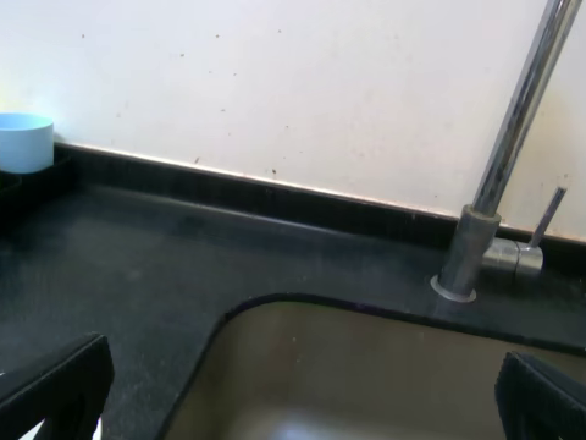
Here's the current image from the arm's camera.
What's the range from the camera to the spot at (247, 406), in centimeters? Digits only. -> 32.8
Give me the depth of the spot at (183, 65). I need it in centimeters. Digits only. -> 46.7
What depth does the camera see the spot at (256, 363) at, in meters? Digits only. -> 0.357
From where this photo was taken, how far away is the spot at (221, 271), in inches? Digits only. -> 15.6
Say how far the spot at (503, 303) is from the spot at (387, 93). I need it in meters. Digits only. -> 0.259
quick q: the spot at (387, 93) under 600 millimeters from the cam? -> yes
